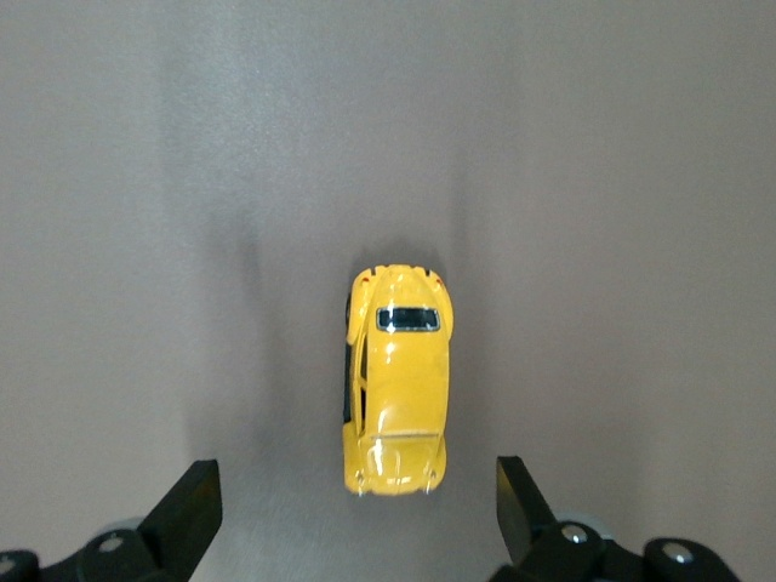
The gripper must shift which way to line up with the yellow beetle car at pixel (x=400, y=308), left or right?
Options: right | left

right

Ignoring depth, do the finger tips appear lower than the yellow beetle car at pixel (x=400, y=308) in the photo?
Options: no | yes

yes

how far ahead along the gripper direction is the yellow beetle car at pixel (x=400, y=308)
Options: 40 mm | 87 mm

40 mm

